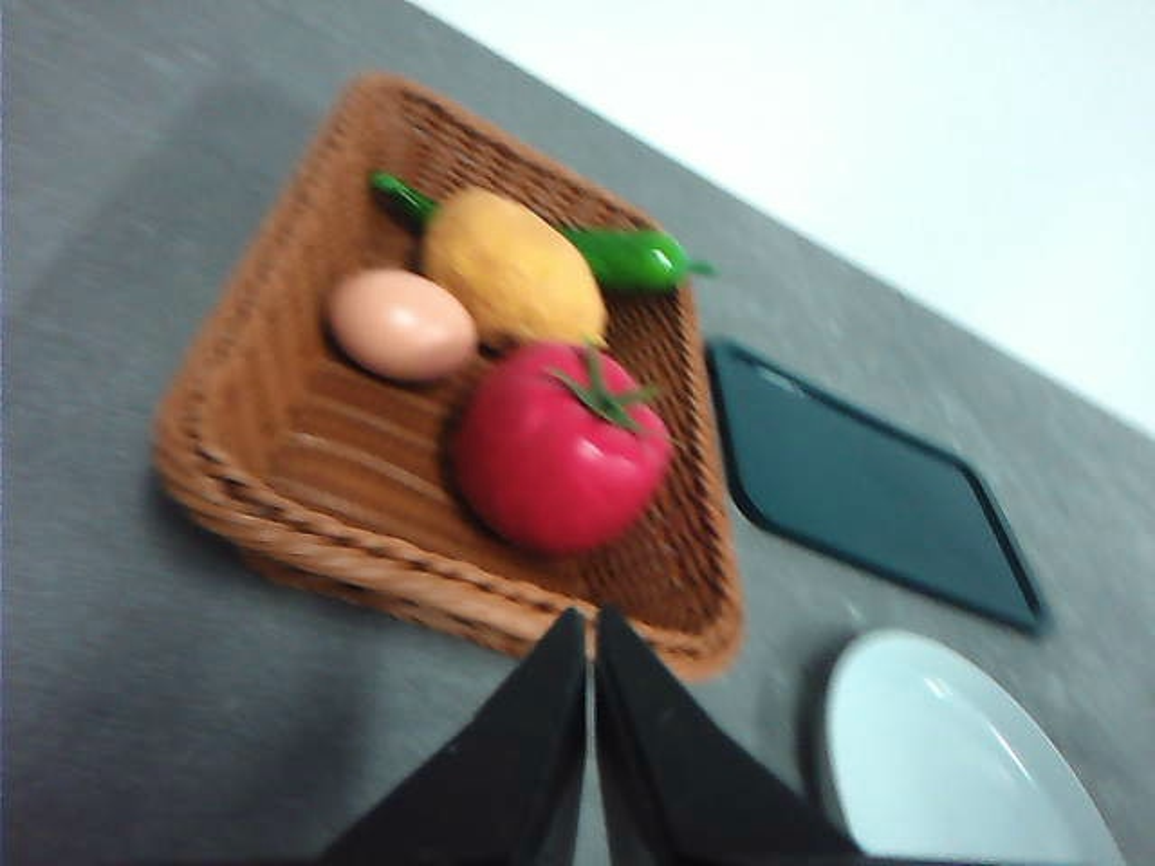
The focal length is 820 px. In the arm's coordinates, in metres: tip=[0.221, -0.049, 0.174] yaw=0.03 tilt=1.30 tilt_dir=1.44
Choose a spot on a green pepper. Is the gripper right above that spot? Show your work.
Green pepper: pixel (630, 257)
Spot straight below the gripper: below the picture
Gap right in the picture ≈ 0.060 m
Gap up in the picture ≈ 0.304 m
Picture right, in the arm's axes = (cos(yaw), sin(yaw)) = (cos(0.03), sin(0.03)) = (1.000, 0.030)
Picture up, in the arm's axes = (-sin(yaw), cos(yaw)) = (-0.030, 1.000)
Move = gap right · picture right + gap up · picture up = 0.060 · (1.000, 0.030) + 0.304 · (-0.030, 1.000) = (0.051, 0.306) m
Goal = tip + move = (0.221, -0.049) + (0.051, 0.306) = (0.272, 0.257) m
Distance to move = √(0.051² + 0.306²) = 0.310 m
Lined up (within 0.02 m)? 0.310 ≥ 0.02, so no
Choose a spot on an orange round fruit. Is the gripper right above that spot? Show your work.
Orange round fruit: pixel (513, 273)
Spot straight below the gripper: below the picture
Gap right in the picture ≈ 0.003 m
Gap up in the picture ≈ 0.243 m
Picture right, in the arm's axes = (cos(yaw), sin(yaw)) = (cos(0.03), sin(0.03)) = (1.000, 0.030)
Picture up, in the arm's axes = (-sin(yaw), cos(yaw)) = (-0.030, 1.000)
Move = gap right · picture right + gap up · picture up = 0.003 · (1.000, 0.030) + 0.243 · (-0.030, 1.000) = (-0.004, 0.243) m
Goal = tip + move = (0.221, -0.049) + (-0.004, 0.243) = (0.217, 0.194) m
Distance to move = √((-0.004)² + 0.243²) = 0.243 m
Lined up (within 0.02 m)? 0.243 ≥ 0.02, so no
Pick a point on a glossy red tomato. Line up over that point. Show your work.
Glossy red tomato: pixel (558, 451)
Spot straight below the gripper: below the picture
Gap right in the picture ≈ 0.028 m
Gap up in the picture ≈ 0.135 m
Picture right, in the arm's axes = (cos(yaw), sin(yaw)) = (cos(0.03), sin(0.03)) = (1.000, 0.030)
Picture up, in the arm's axes = (-sin(yaw), cos(yaw)) = (-0.030, 1.000)
Move = gap right · picture right + gap up · picture up = 0.028 · (1.000, 0.030) + 0.135 · (-0.030, 1.000) = (0.024, 0.136) m
Goal = tip + move = (0.221, -0.049) + (0.024, 0.136) = (0.245, 0.087) m
Distance to move = √(0.024² + 0.136²) = 0.138 m
Lined up before moving (within 0.02 m)? 0.138 ≥ 0.02, so no
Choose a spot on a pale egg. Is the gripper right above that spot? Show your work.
Pale egg: pixel (401, 322)
Spot straight below the gripper: below the picture
Gap right in the picture ≈ -0.033 m
Gap up in the picture ≈ 0.199 m
Picture right, in the arm's axes = (cos(yaw), sin(yaw)) = (cos(0.03), sin(0.03)) = (1.000, 0.030)
Picture up, in the arm's axes = (-sin(yaw), cos(yaw)) = (-0.030, 1.000)
Move = gap right · picture right + gap up · picture up = -0.033 · (1.000, 0.030) + 0.199 · (-0.030, 1.000) = (-0.039, 0.198) m
Goal = tip + move = (0.221, -0.049) + (-0.039, 0.198) = (0.182, 0.149) m
Distance to move = √((-0.039)² + 0.198²) = 0.202 m
Lined up (within 0.02 m)? 0.202 ≥ 0.02, so no
